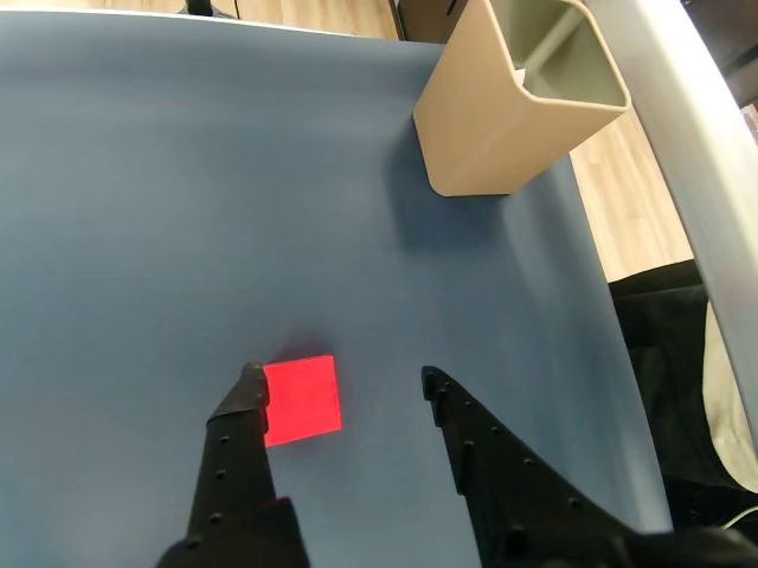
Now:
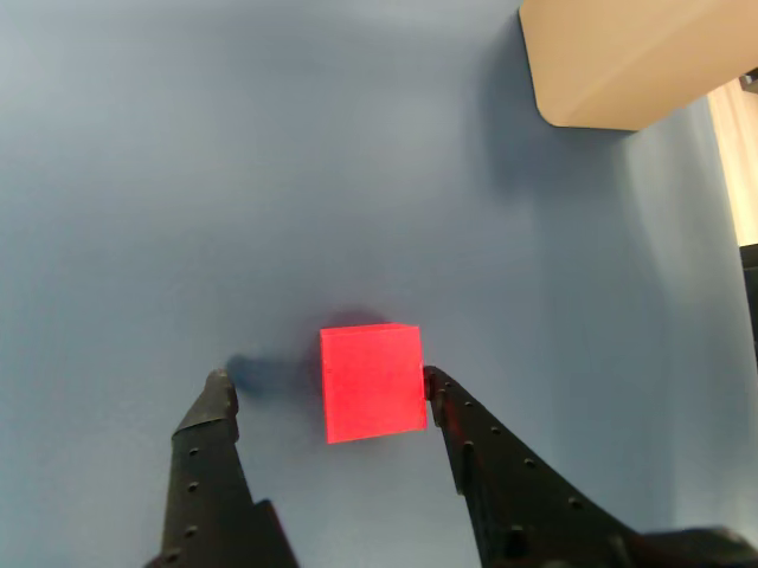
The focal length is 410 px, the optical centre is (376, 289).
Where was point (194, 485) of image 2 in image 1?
on the gripper
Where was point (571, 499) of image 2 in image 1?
on the gripper
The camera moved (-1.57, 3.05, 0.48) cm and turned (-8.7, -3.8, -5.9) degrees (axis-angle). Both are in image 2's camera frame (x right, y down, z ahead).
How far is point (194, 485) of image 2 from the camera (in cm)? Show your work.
Match in image 1: it moves with the camera, so can't triangulate
Estimated depth ≈ 9.1 cm
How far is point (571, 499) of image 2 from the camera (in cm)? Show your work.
Match in image 1: it moves with the camera, so can't triangulate
Estimated depth ≈ 8.0 cm
